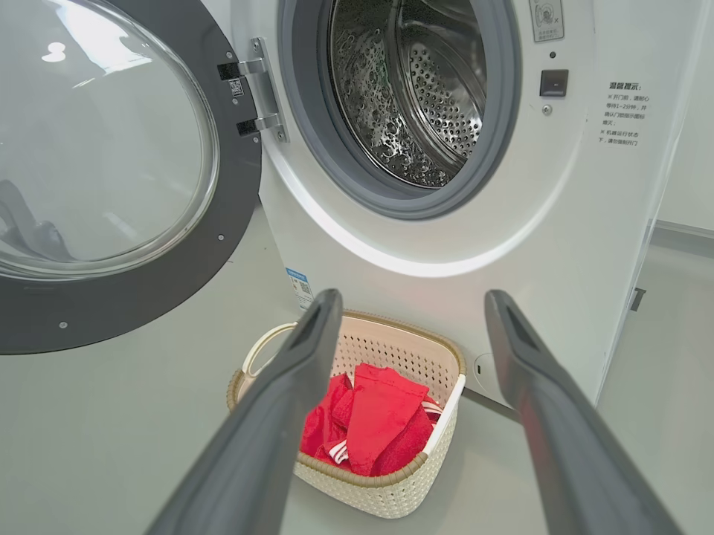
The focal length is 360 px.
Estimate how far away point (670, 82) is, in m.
0.239
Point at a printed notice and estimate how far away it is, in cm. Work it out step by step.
Location: (625, 110)
Edges: (602, 110), (646, 117)
Apparent size = sqrt((646 - 602)^2 + (117 - 110)^2) = 45 px
Real size: about 3.1 cm
Depth = focal length * real size / apparent size = 360 * 3.1 / 45 = 24.8 cm
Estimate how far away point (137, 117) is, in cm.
38.6
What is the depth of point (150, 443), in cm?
57.9
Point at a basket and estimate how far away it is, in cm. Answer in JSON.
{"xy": [380, 342], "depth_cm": 55.1}
